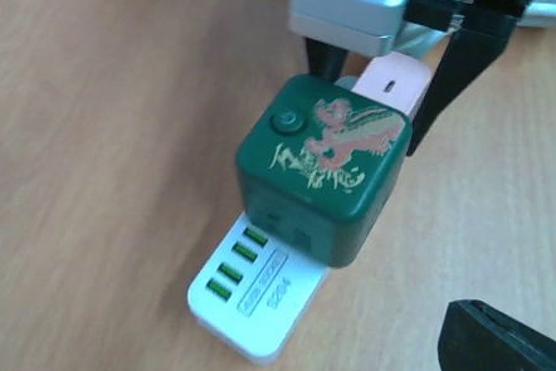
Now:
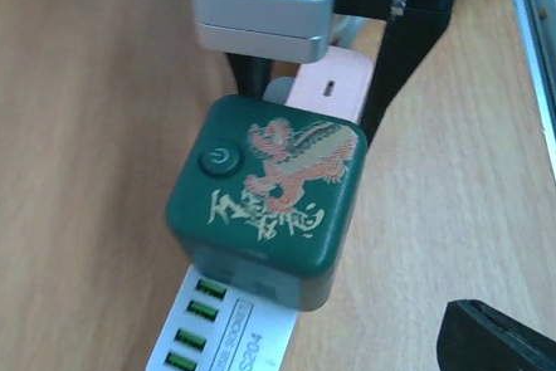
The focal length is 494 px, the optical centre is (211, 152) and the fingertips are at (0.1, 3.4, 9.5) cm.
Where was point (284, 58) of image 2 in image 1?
[357, 50]
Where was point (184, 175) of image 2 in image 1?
[256, 128]
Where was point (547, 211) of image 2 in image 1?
out of view
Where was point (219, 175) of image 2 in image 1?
[285, 133]
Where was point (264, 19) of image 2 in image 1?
[347, 15]
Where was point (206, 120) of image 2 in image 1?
[281, 90]
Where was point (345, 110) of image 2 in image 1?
[399, 104]
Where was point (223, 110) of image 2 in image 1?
[297, 84]
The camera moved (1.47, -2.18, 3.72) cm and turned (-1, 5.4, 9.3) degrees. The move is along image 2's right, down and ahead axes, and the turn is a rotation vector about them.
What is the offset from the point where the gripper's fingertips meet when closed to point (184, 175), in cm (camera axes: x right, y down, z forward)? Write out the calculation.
In image 1: (256, 128)
Lens distortion: small
Without the rotation = (256, 128) rotated by (1, -5.4, -9.3) degrees = (204, 116)
Parallax in y = 116 - 175 = -59 px
Pixels from centre = 116 - 152 = -36 px
Depth = (focal length · move down - pixels from centre · move ahead) / parallax = (494 · (-2.18) - (-36) · 3.72) / (-59) = (-1076.92 - (-133.92)) / (-59) = -943 / (-59) = 16.0 cm
Right of the camera = (x - centre x) · depth / focal length = (184 - 211) · 16.0 / 494 = -0.9 cm
Down from the camera = (y - centre y) · depth / focal length = (175 - 152) · 16.0 / 494 = 0.7 cm
Offset = (right, down, depth) - fingertips = (-0.9, 0.7, 16.0) - (0.1, 3.4, 9.5) = (-1.0, -2.7, 6.5) cm
Between the fingers? no
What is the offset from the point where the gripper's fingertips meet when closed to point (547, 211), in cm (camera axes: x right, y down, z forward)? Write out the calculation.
In image 1: out of view, so can't triangulate
Estimated depth ≈ 24.7 cm
Right of the camera ≈ 17.0 cm
Down from the camera ≈ 3.0 cm
Offset = (right, down, depth) - fingertips = (17.0, 3.0, 24.7) - (0.1, 3.4, 9.5) = (16.9, -0.4, 15.2) cm
Between the fingers? no
